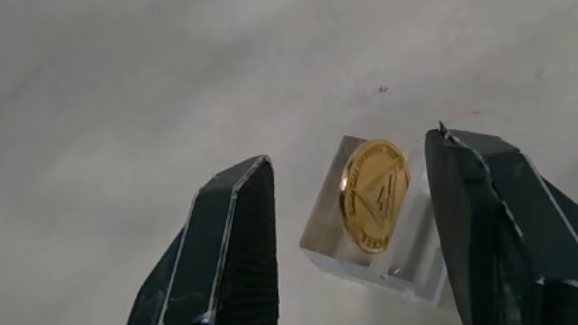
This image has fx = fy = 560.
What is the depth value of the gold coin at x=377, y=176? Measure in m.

0.110 metres

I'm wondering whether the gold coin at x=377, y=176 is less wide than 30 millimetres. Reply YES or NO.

YES

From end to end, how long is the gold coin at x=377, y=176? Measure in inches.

0.8 inches

